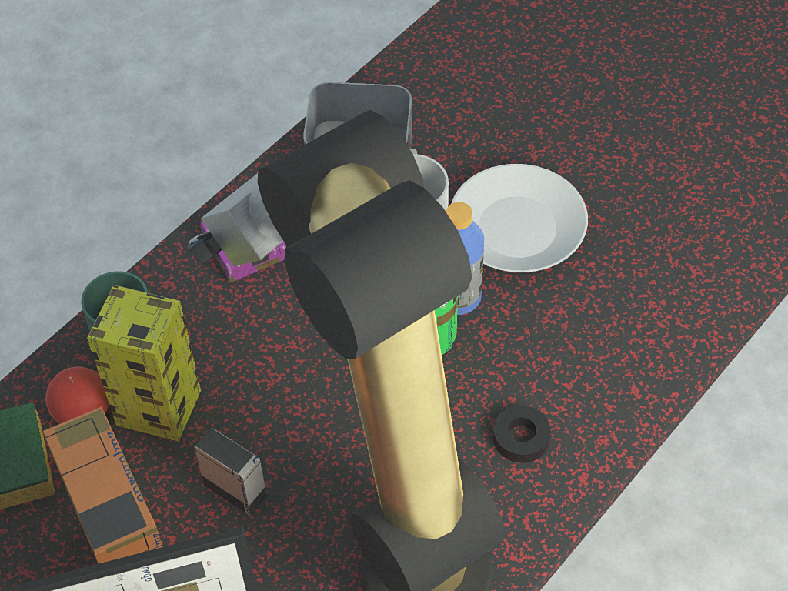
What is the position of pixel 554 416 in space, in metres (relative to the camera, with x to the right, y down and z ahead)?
(0.185, 0.140, 1.717)

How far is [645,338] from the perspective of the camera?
5.834 ft

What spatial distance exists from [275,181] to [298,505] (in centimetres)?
46.4

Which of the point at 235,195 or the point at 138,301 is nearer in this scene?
the point at 235,195

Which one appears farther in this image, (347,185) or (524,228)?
(524,228)

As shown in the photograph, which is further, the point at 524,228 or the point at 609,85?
the point at 609,85

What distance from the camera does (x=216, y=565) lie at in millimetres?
1163

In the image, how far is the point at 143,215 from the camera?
9.327ft

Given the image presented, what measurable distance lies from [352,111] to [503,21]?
0.922ft

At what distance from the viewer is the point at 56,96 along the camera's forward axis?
119.14 inches

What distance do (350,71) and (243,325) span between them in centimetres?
135.1

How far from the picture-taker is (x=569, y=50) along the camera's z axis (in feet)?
6.75

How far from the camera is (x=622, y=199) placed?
1.90m

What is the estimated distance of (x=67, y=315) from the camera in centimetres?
271.0

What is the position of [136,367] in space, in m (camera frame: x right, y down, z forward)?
(-0.276, 0.077, 1.592)

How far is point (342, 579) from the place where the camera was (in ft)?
5.26

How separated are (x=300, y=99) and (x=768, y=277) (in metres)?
1.40

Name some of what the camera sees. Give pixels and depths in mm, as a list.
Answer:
- plate (525, 216): 1884 mm
